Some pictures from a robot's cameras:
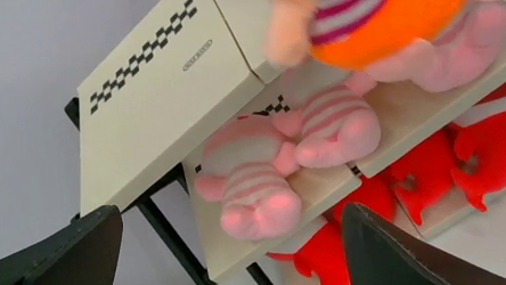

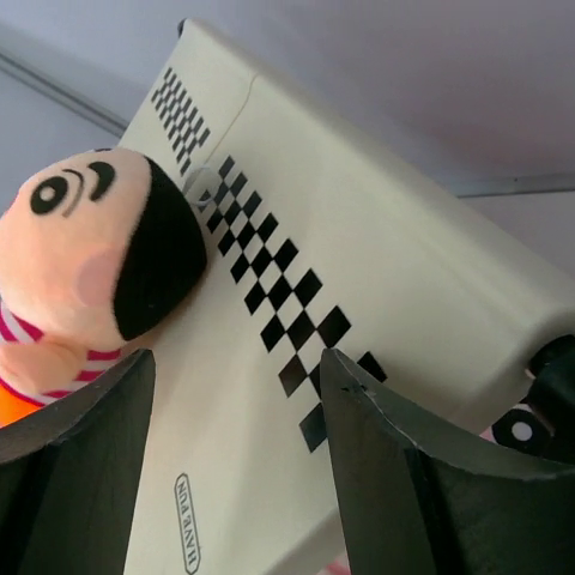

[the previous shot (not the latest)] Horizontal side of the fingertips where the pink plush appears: right
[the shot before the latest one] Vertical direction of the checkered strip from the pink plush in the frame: up
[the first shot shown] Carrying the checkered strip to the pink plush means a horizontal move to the right in the frame.
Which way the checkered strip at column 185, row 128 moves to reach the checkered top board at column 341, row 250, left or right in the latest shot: right.
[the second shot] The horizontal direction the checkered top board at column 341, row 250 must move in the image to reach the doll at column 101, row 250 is left.
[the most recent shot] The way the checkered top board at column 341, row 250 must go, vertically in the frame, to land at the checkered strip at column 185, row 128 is up.
